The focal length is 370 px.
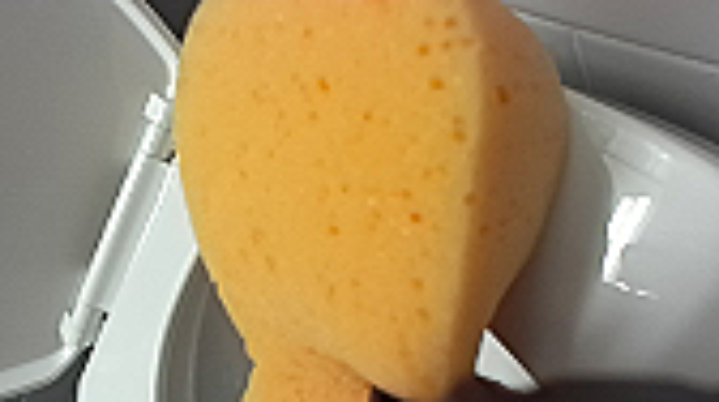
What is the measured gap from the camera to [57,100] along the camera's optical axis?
250 millimetres

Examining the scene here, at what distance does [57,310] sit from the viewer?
0.293 meters

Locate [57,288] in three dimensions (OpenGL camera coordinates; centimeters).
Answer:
(-22.6, -6.6, -28.8)

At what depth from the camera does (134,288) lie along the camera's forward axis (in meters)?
0.277

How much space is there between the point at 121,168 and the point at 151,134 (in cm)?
3.8

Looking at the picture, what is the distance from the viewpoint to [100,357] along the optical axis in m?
0.293

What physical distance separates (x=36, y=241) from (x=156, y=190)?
92mm

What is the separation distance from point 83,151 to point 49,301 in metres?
0.123

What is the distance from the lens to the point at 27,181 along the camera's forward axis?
25.6cm

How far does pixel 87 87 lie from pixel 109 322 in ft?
0.580

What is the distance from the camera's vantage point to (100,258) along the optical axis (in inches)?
11.01

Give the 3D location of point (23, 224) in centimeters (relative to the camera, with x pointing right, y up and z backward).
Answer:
(-23.1, -1.4, -26.3)

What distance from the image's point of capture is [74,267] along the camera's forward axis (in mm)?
288

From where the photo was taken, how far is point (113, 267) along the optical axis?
0.923ft

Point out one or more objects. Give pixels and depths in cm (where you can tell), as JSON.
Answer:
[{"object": "raised lid", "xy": [66, 181], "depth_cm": 26.7}, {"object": "sponge", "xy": [365, 194]}, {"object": "white seat", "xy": [601, 267]}]
